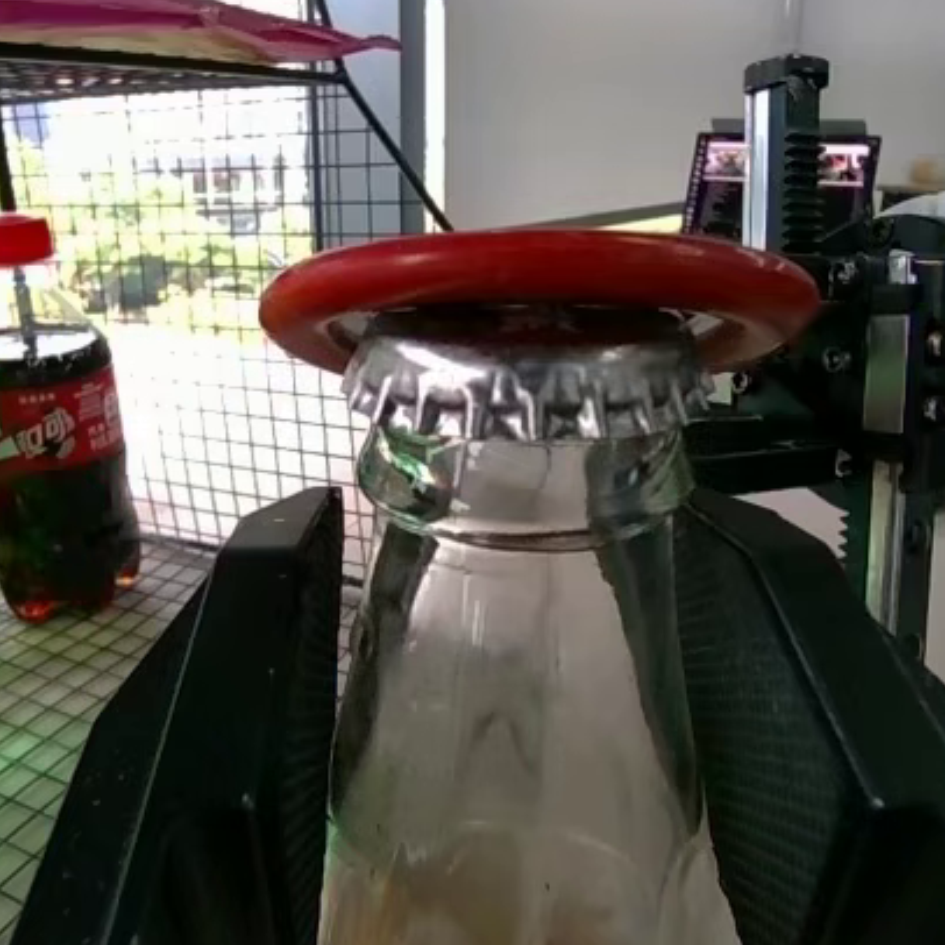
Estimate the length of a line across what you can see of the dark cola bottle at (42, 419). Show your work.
Actual size ≈ 15.4 cm
Endpoints: (1, 214), (81, 609)
Size in the image = √((81 − 1)² + (609 − 214)²) = 403 px
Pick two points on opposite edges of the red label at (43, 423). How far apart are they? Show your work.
Actual size ≈ 3.1 cm
Endpoints: (37, 386), (52, 469)
Size in the image = √((52 − 37)² + (469 − 386)²) = 84 px
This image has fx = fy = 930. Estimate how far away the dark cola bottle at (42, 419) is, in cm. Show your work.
Distance = focal length × actual size / size in the image = 930 × 15.4 / 403 = 35.5 cm
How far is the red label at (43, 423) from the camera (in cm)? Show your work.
Distance = focal length × actual size / size in the image = 930 × 3.1 / 84 = 34.3 cm
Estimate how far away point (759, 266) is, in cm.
6.9
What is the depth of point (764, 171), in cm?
17.3
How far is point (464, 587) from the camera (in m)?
0.080
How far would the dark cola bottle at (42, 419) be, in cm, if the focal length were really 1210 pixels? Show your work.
Distance = focal length × actual size / size in the image = 1210 × 15.4 / 403 = 46.2 cm
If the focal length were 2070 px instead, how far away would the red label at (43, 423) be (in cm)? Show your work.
Distance = focal length × actual size / size in the image = 2070 × 3.1 / 84 = 76.4 cm
